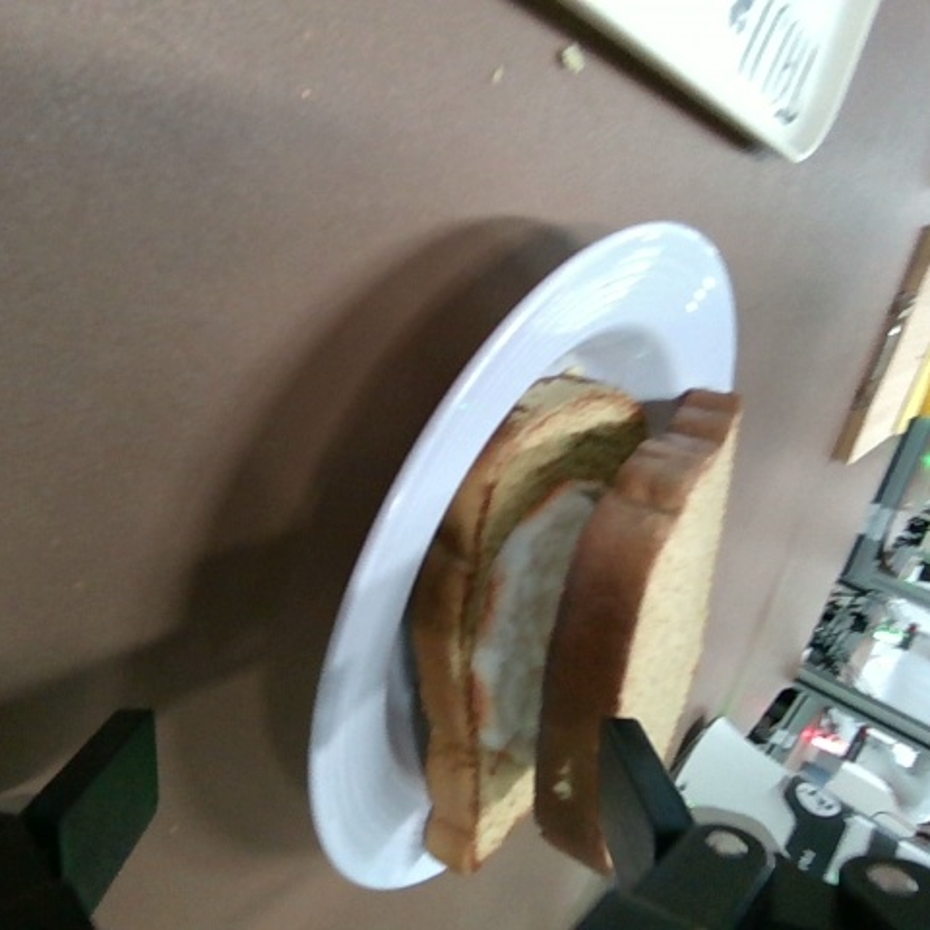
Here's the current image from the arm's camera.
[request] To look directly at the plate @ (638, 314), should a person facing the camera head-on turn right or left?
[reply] left
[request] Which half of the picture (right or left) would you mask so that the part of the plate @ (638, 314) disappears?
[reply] right
